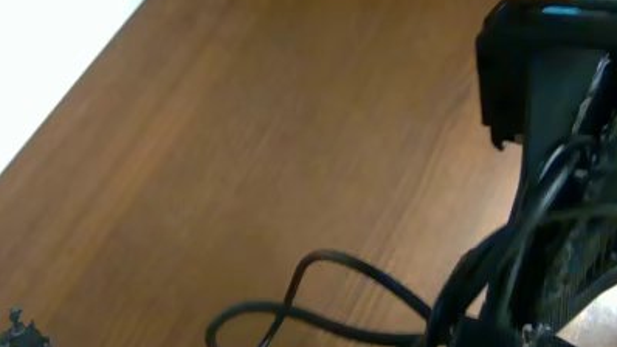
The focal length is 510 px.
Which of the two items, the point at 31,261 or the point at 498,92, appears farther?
the point at 31,261

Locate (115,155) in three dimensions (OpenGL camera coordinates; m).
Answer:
(-0.211, 0.019, -0.546)

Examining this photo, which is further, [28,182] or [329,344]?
[28,182]

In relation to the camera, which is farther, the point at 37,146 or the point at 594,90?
the point at 37,146

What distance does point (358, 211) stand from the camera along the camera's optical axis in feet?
1.696

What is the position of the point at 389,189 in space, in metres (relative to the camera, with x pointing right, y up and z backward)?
(0.084, -0.017, -0.528)

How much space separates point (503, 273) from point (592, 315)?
425 mm

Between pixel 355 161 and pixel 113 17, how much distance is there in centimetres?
34.5

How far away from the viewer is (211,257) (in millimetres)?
495

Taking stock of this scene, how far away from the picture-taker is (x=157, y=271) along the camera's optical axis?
48.9 centimetres

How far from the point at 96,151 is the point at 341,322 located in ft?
1.053

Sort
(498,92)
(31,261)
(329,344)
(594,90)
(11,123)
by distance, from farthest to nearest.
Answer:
(11,123) > (31,261) > (329,344) > (498,92) > (594,90)

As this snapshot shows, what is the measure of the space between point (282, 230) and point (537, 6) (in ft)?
1.226

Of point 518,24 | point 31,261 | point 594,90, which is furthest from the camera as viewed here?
point 31,261

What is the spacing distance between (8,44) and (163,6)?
8.18 inches

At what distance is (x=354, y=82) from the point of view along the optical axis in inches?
23.16

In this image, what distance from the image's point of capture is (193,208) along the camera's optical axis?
0.519 meters

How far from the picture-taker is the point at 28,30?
500 mm

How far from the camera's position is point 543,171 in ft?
0.429

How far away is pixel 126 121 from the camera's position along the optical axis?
1.853 feet

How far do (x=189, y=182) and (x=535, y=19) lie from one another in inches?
16.72

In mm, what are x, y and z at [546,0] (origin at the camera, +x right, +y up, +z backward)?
(78, 57, -168)

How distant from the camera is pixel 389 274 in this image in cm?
48.8
